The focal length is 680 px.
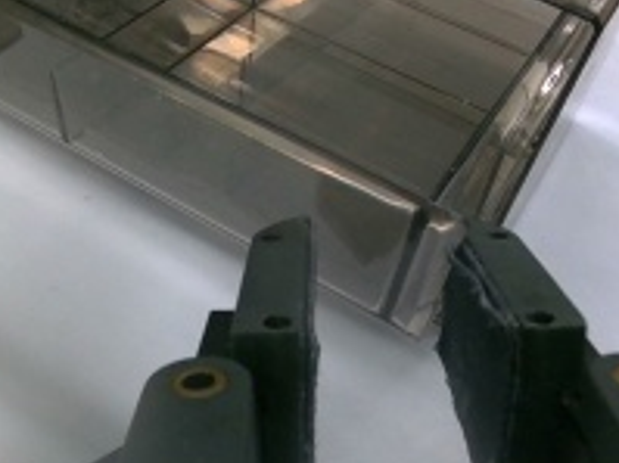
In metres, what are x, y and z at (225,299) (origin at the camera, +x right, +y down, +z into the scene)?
(-0.024, 0.020, 0.196)

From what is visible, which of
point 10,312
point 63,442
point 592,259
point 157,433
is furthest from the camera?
point 592,259

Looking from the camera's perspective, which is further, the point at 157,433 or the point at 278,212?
the point at 278,212

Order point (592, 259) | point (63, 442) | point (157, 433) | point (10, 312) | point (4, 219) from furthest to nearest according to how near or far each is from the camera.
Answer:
1. point (592, 259)
2. point (4, 219)
3. point (10, 312)
4. point (63, 442)
5. point (157, 433)

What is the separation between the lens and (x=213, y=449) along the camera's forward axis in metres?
0.057

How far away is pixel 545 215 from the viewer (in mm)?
237

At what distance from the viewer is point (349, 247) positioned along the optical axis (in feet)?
0.302

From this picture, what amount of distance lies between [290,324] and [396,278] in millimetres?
25

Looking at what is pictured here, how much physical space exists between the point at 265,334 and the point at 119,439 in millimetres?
111

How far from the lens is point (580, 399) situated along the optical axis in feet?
0.232

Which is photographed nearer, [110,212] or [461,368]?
[461,368]

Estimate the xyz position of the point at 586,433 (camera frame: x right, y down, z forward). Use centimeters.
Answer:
(2.8, 2.1, 6.9)

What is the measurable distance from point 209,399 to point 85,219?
16.0cm

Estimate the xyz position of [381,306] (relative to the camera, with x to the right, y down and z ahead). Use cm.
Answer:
(1.0, 1.1, 9.7)

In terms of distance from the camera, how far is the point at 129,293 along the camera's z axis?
0.194 metres

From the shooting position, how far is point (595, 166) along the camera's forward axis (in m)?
0.260

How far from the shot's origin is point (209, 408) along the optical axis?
0.203 ft

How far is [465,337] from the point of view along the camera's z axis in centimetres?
8.6

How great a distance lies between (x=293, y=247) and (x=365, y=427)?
10.6 centimetres

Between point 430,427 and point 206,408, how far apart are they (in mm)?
128

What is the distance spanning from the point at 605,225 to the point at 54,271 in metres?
0.184

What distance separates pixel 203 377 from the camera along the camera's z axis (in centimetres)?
6.7

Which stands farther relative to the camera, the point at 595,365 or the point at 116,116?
the point at 116,116
